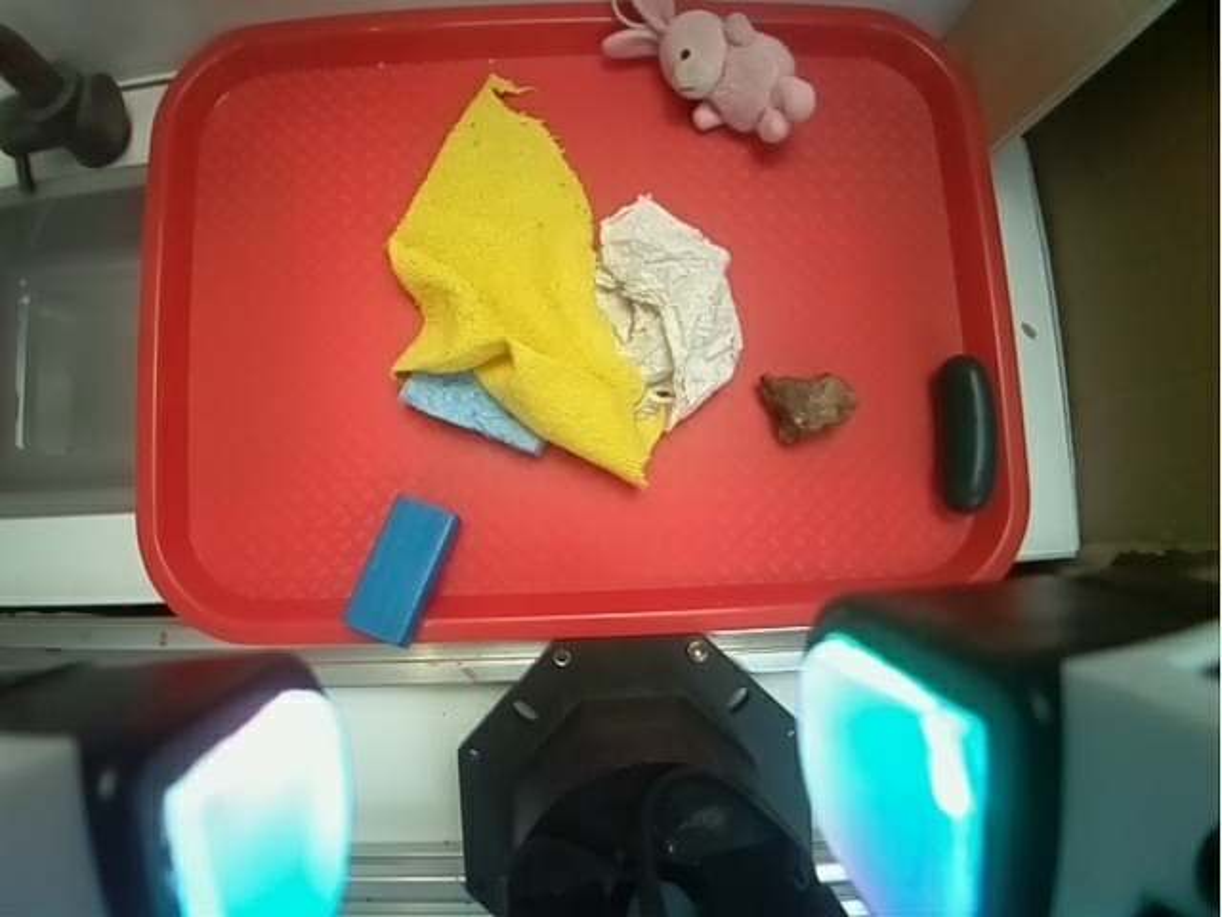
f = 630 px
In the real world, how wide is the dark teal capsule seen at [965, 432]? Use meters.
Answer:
0.026m
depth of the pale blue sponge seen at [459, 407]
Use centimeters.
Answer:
29.4cm
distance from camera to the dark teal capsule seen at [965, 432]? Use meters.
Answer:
0.290m
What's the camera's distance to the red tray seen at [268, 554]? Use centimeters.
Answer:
29.1cm
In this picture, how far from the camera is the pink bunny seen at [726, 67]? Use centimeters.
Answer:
29.6cm
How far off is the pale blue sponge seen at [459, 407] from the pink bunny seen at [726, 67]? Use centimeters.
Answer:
21.0cm
